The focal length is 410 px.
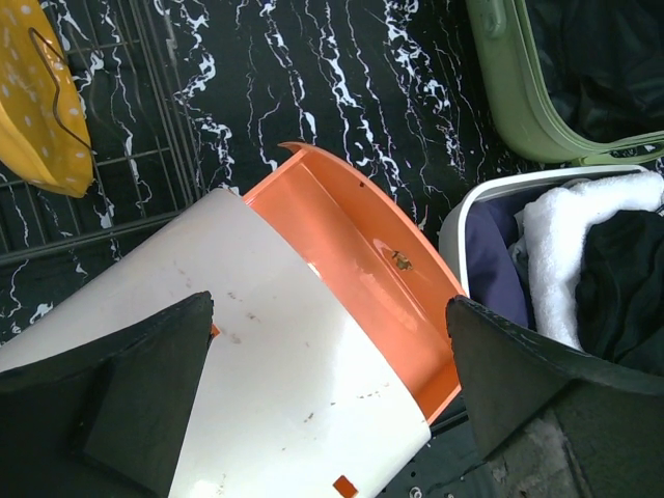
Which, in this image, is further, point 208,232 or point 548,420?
point 208,232

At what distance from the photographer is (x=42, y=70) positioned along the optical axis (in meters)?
0.343

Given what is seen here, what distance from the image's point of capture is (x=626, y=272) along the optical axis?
1.475 ft

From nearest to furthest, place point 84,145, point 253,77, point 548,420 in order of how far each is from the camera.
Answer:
point 548,420
point 84,145
point 253,77

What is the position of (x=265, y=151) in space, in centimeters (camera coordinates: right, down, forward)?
(-7.6, -11.3, 45.2)

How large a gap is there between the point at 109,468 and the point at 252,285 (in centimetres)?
11.7

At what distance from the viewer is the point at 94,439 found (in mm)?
77

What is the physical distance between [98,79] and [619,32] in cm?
73.4

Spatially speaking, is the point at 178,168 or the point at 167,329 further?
the point at 178,168

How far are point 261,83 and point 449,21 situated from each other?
0.944 ft

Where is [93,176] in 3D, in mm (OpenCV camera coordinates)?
(-234, -74, 392)

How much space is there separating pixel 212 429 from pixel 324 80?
0.418m

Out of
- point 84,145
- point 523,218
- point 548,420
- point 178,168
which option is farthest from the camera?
point 523,218

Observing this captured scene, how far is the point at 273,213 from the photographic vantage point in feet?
0.877

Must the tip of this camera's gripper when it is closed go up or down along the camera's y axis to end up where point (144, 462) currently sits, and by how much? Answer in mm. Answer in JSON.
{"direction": "down", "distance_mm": 32}

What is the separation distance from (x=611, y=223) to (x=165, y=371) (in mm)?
529

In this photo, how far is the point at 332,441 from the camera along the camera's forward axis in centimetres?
19.6

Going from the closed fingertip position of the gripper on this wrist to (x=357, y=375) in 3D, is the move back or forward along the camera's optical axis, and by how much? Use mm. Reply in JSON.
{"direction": "forward", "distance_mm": 50}

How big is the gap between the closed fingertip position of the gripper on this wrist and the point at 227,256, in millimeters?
75

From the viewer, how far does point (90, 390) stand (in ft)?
0.248

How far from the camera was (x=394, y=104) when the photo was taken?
512mm

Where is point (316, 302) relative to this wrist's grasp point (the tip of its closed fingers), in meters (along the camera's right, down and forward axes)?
(-0.006, 0.005, 0.047)

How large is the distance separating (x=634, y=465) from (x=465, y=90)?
0.568 m

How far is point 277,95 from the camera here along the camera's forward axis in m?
0.461

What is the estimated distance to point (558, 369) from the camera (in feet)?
0.260

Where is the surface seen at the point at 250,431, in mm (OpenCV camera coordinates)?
(-38, 81, 182)

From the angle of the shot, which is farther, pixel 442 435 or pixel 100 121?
pixel 442 435
